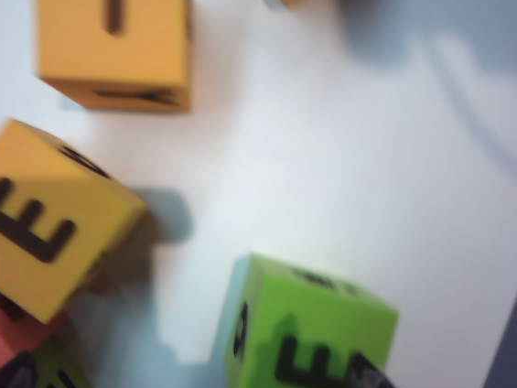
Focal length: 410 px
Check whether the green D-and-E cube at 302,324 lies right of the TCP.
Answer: Yes.
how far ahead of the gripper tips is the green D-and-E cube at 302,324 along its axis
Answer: Approx. 4 centimetres.
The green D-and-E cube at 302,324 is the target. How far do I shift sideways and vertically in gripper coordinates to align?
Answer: 3 centimetres right, 3 centimetres down.
